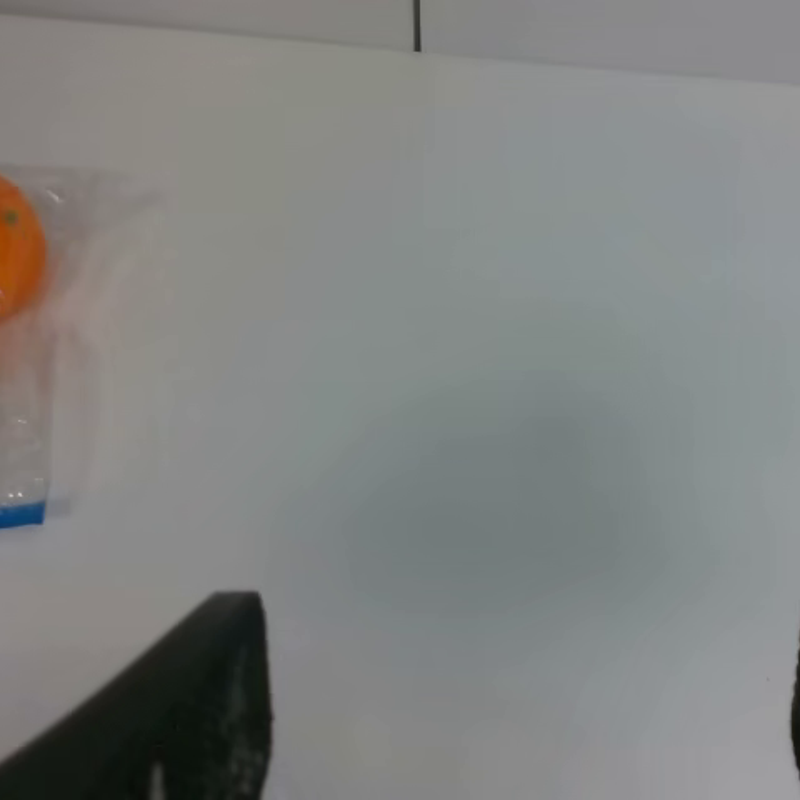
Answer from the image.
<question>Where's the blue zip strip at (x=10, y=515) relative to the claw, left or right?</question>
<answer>left</answer>
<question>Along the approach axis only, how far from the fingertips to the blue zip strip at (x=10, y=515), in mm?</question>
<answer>290</answer>
